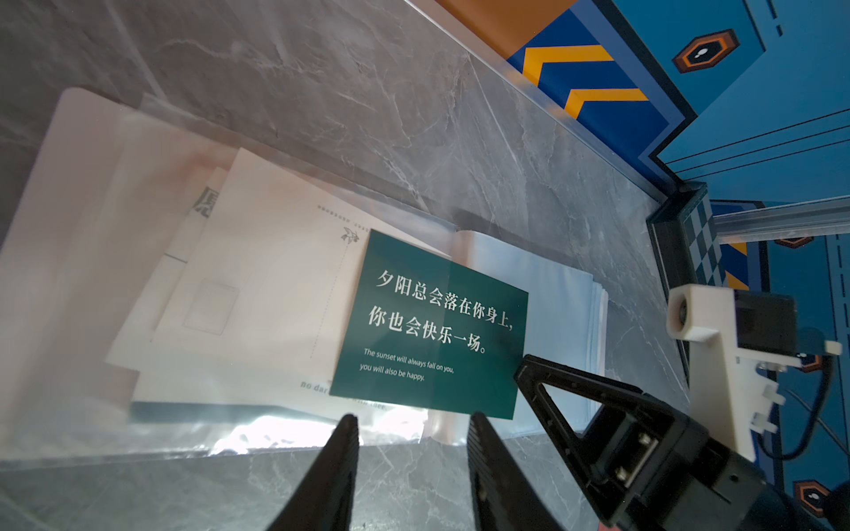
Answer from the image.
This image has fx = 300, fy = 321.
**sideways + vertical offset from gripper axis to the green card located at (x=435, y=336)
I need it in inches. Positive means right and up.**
[0.5, -1.8]

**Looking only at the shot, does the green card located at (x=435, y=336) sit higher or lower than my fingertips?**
higher

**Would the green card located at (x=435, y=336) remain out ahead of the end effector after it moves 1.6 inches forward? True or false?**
true

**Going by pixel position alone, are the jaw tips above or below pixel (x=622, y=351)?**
below

